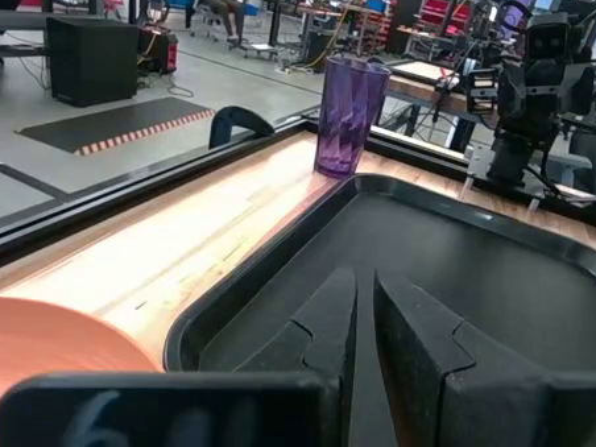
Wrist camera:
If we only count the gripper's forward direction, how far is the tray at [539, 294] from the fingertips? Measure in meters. about 0.299 meters
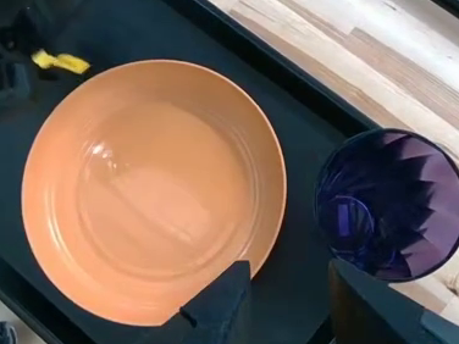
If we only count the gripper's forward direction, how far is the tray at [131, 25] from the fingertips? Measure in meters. about 0.371 meters
